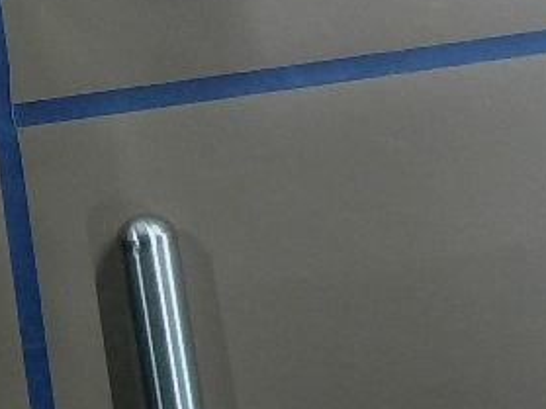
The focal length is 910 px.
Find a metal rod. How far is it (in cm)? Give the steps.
Pixel: (155, 272)
Opposite edges: (148, 396), (196, 389)
Size in the image = sqrt((196 - 148)**2 + (396 - 389)**2) = 49 px
Physical size ~ 1.9 cm
Distance = focal length * physical size / size in the image = 910 * 1.9 / 49 = 35.3 cm
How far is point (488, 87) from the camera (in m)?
0.37
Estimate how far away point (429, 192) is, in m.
0.37
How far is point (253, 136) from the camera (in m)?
0.37
